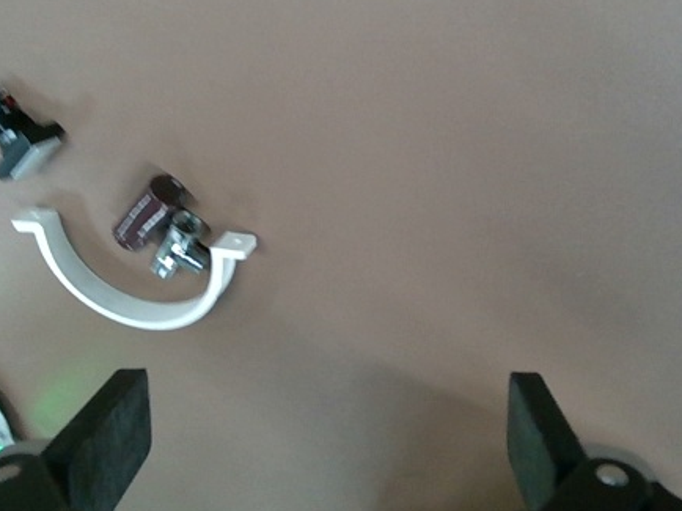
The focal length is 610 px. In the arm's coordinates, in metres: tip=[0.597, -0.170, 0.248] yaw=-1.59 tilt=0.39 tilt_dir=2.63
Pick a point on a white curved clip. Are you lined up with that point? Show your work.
White curved clip: pixel (41, 222)
Spot straight below the gripper: (425, 108)
Offset right in the picture: about -0.300 m
Offset up in the picture: about -0.105 m
Picture right, in the arm's axes = (cos(yaw), sin(yaw)) = (cos(-1.59), sin(-1.59)) = (-0.019, -1.000)
Picture up, in the arm's axes = (-sin(yaw), cos(yaw)) = (1.000, -0.019)
Move = offset right * picture right + offset up * picture up = -0.300 * (-0.019, -1.000) + (-0.105) * (1.000, -0.019) = (-0.099, 0.302) m
Target = tip + move = (0.597, -0.170) + (-0.099, 0.302) = (0.498, 0.132) m
Length of the move = sqrt((-0.099)^2 + 0.302^2) = 0.318 m
Lined up (within 0.02 m)? 0.318 >= 0.02, so no
